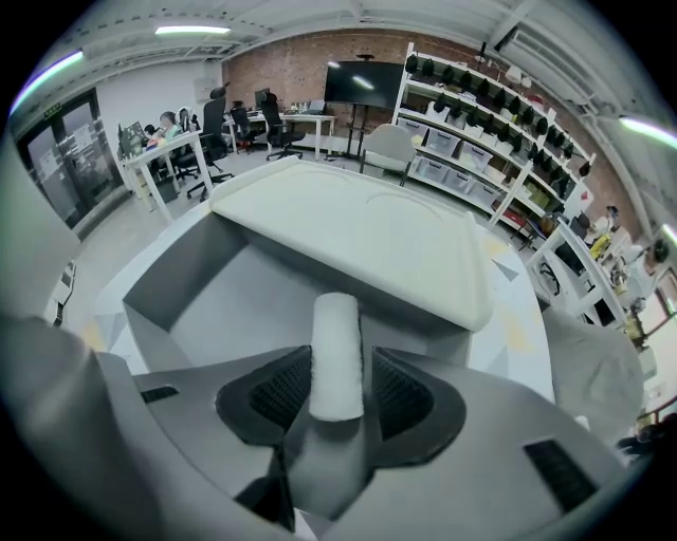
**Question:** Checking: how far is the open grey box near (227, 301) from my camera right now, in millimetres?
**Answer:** About 137 millimetres

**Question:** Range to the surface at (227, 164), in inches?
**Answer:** About 92.9 inches

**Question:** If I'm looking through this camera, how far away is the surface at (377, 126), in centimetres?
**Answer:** About 216.3 centimetres

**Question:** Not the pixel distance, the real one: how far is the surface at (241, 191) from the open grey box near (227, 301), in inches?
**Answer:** About 4.5 inches

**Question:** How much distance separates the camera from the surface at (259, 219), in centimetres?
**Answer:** About 11.3 centimetres

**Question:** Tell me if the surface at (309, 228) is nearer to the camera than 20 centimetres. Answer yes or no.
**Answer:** Yes

